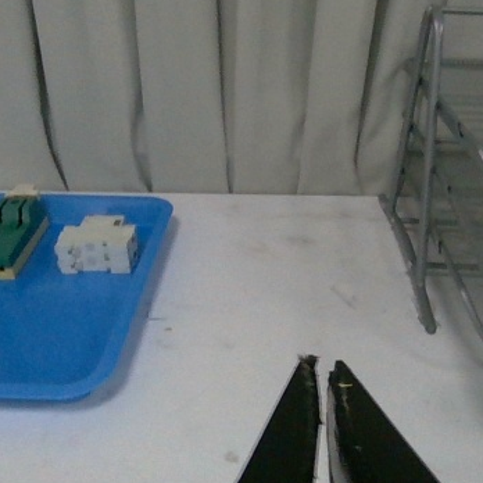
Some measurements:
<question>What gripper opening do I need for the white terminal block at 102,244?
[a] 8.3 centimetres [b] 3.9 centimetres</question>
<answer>[a] 8.3 centimetres</answer>
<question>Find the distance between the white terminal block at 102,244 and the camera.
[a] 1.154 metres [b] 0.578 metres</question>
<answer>[b] 0.578 metres</answer>
